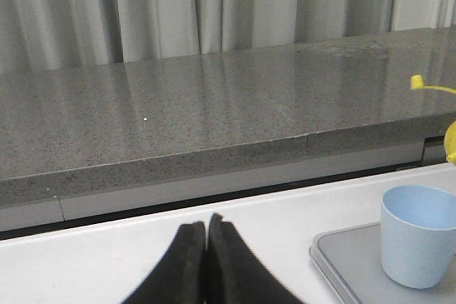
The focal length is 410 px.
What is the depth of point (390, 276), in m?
0.423
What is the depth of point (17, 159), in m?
0.605
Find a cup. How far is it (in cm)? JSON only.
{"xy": [423, 219], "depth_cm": 42.0}
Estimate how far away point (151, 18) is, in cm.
111.2
